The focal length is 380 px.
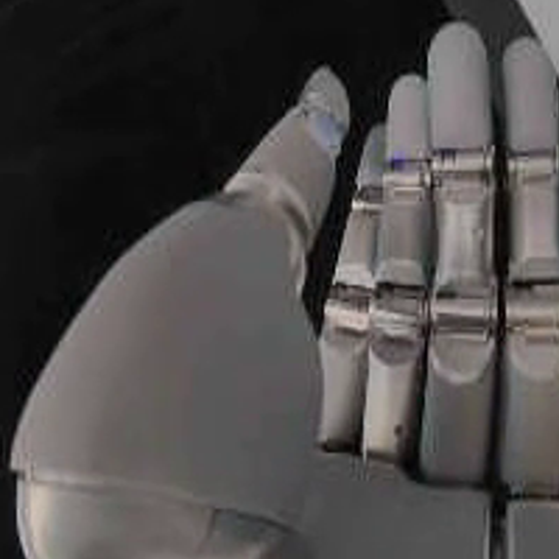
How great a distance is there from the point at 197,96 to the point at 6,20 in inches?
29.02

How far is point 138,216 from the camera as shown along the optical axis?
650mm

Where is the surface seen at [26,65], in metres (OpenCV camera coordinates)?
(-0.653, -0.420, 0.774)

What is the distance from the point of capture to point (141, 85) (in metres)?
0.69

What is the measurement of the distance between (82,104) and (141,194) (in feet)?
0.83

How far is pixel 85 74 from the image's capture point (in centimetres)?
72.4

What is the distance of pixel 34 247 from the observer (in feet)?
2.26

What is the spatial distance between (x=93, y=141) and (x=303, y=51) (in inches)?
17.39

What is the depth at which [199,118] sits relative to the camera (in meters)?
0.65

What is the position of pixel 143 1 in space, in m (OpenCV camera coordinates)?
(-0.307, -0.488, 0.715)

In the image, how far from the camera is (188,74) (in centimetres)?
66.5

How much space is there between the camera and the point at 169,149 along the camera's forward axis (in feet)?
2.15

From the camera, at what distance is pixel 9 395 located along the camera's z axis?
0.65 meters

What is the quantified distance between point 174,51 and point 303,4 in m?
0.27

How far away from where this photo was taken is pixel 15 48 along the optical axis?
0.80 metres

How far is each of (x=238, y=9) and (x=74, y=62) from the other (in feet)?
1.33

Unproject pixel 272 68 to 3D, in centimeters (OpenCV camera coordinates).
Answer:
(-1.3, -29.9, 62.6)
